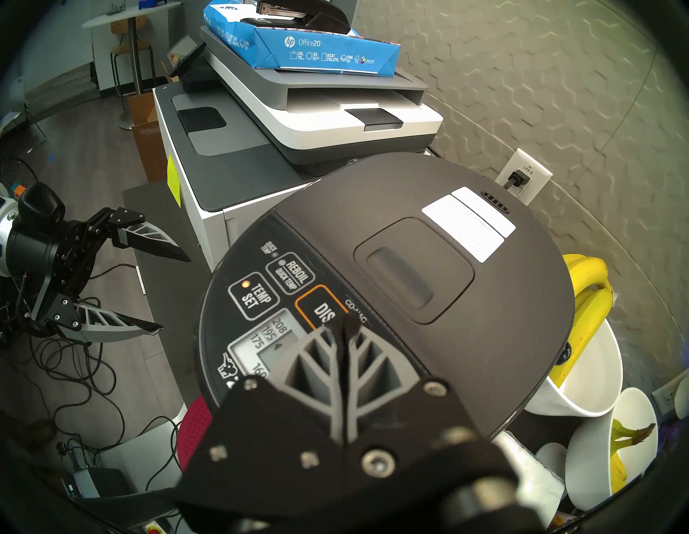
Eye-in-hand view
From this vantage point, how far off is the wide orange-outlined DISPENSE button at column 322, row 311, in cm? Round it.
around 12 cm

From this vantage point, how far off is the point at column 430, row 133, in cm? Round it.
around 40 cm

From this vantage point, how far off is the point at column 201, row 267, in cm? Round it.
around 48 cm

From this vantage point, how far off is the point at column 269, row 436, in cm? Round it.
around 6 cm

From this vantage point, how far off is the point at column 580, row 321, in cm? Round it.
around 29 cm

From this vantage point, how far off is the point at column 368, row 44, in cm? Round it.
around 32 cm

